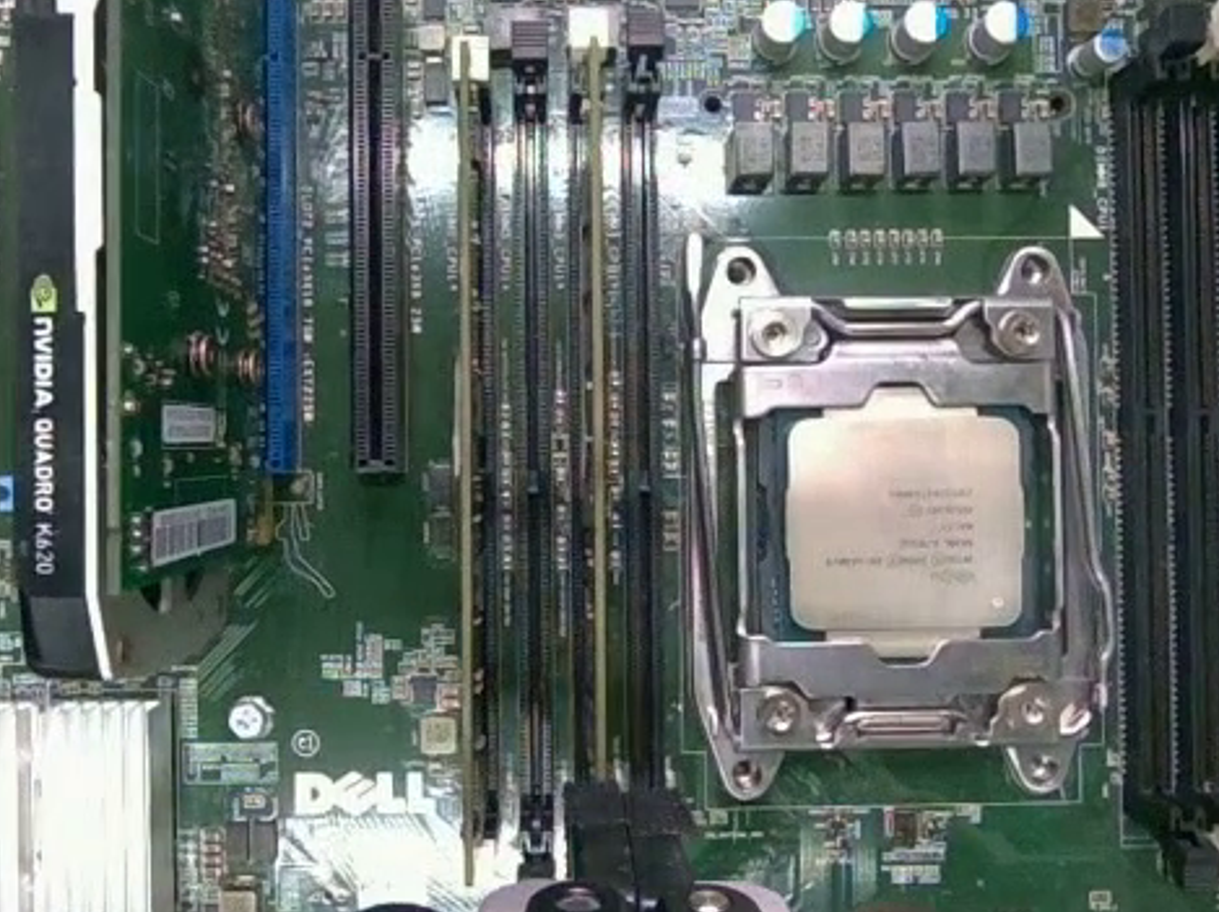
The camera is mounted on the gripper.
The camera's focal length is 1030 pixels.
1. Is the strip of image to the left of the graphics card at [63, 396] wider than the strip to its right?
No
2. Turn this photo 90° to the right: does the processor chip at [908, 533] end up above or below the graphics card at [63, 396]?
Below
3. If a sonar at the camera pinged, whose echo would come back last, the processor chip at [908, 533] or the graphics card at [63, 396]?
The processor chip
